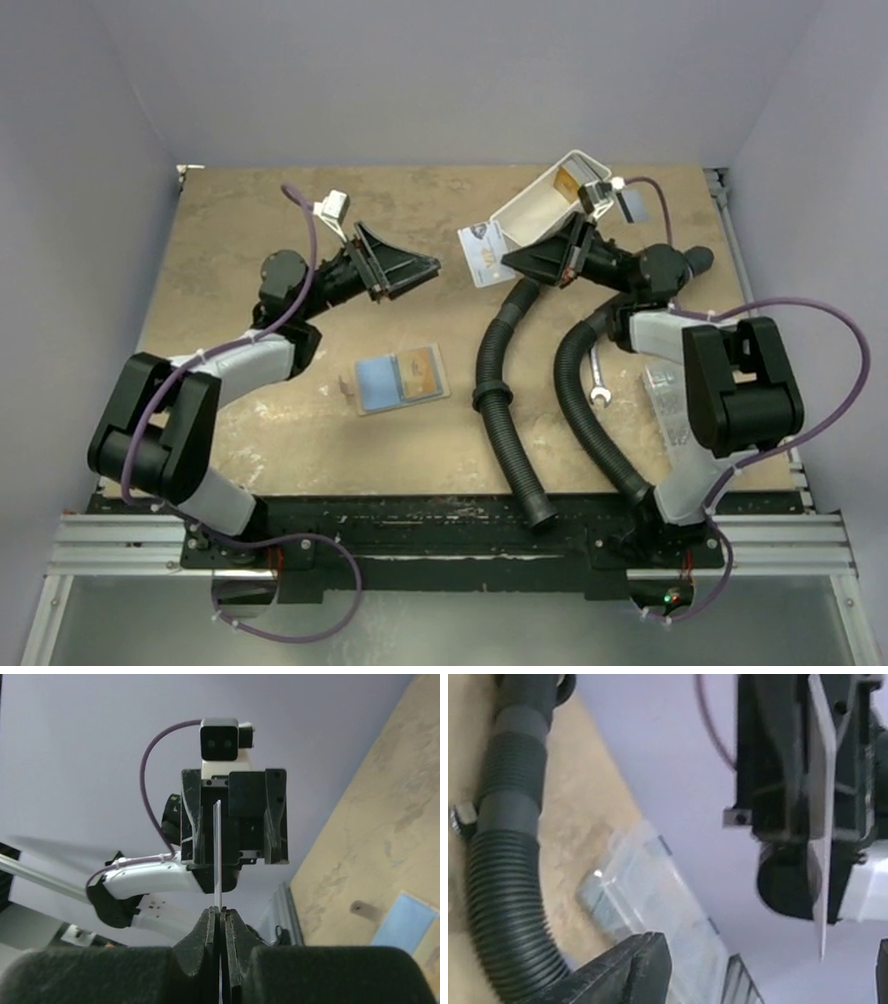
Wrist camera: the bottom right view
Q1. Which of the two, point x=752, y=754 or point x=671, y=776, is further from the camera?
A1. Point x=671, y=776.

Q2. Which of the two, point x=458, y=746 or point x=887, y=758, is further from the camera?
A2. Point x=458, y=746.

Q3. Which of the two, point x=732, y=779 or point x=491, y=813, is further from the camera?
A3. Point x=732, y=779.

